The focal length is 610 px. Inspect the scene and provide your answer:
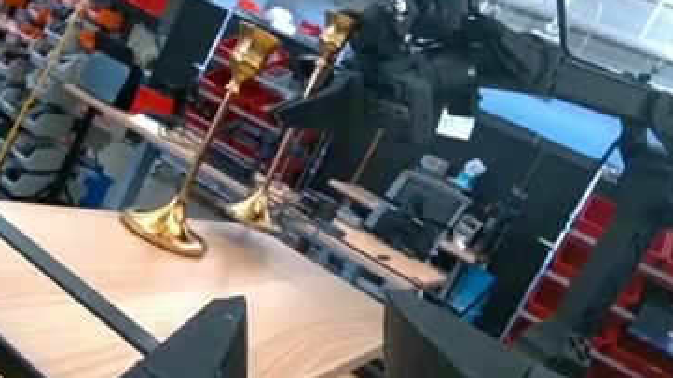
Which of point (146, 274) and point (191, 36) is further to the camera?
point (191, 36)

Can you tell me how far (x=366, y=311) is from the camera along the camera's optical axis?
51.0 cm

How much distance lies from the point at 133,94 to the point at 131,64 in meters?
0.133

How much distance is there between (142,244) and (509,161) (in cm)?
446.0

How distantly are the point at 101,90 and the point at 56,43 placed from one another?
1.154 feet

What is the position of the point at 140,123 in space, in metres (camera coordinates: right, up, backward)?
(-0.815, 0.271, -2.440)

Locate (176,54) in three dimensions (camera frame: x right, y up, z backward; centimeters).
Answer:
(-149.3, 124.2, -550.3)

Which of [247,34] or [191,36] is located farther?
[191,36]

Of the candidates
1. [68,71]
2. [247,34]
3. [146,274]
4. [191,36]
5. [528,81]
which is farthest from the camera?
[191,36]

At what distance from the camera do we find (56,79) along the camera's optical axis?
2661mm

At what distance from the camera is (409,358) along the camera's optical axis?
0.090 meters

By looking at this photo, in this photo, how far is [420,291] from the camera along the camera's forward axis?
2169 millimetres

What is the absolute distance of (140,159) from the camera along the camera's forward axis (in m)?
2.824

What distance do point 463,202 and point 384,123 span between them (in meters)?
2.606

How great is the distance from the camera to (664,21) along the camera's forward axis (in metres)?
4.016

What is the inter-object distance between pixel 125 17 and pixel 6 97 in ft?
2.365

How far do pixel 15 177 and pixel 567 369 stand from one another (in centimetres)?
278.3

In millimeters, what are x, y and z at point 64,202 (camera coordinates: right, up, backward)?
(-1454, -67, -3071)

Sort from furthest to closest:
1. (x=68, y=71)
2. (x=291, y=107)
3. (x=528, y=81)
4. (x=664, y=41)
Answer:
(x=664, y=41) > (x=68, y=71) > (x=528, y=81) > (x=291, y=107)

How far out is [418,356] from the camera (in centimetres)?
8.6

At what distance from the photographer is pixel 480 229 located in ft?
15.012

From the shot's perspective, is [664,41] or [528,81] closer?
[528,81]

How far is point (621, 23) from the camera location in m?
4.088
